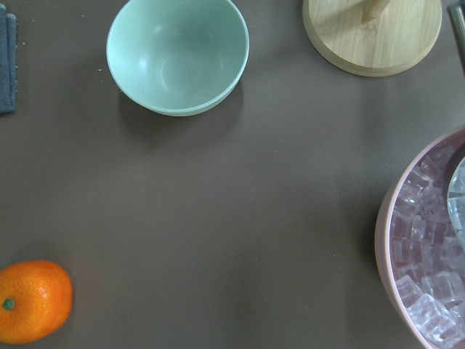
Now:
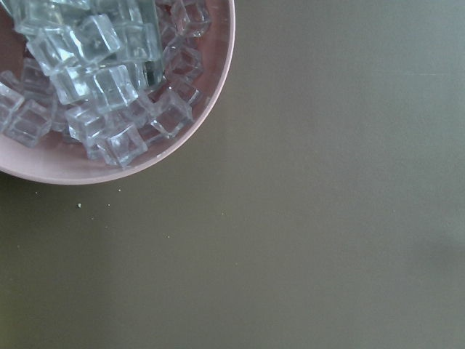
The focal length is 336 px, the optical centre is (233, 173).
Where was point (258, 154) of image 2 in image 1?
out of view
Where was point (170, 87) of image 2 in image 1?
out of view
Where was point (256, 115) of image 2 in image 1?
out of view
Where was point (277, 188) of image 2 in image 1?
out of view
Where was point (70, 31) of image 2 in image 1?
out of view
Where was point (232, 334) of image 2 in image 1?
out of view
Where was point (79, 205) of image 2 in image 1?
out of view
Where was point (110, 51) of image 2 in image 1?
out of view
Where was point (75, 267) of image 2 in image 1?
out of view
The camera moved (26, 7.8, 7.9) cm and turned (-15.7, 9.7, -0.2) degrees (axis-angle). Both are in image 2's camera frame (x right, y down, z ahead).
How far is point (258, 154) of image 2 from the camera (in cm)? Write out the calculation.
Same point in image 1: out of view, so can't triangulate
Depth ~ 31.6 cm
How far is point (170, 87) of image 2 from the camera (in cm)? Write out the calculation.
Same point in image 1: out of view, so can't triangulate
Depth ~ 23.1 cm
